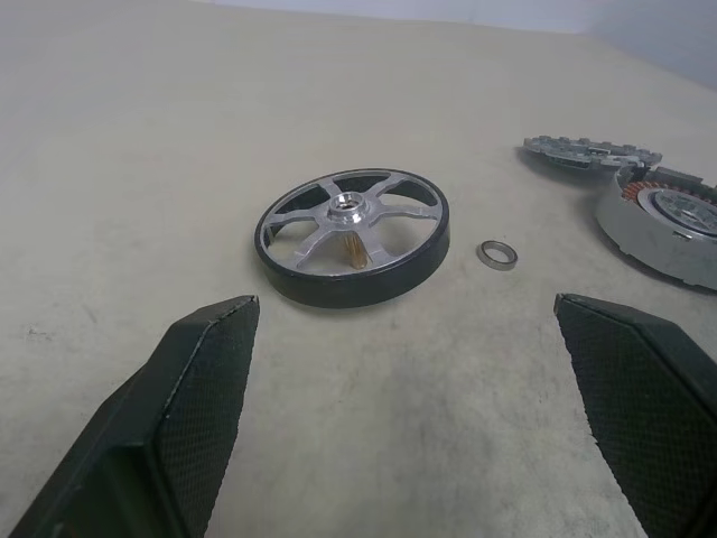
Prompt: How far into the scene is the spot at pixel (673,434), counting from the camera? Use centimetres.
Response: Around 6 cm

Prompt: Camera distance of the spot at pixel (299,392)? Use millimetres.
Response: Around 154 mm

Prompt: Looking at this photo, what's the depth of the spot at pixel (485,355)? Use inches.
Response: Around 7 in

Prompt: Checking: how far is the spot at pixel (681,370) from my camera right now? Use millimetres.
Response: Around 64 mm

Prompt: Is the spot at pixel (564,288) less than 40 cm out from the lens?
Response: Yes

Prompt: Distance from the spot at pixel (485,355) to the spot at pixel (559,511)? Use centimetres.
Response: Around 6 cm

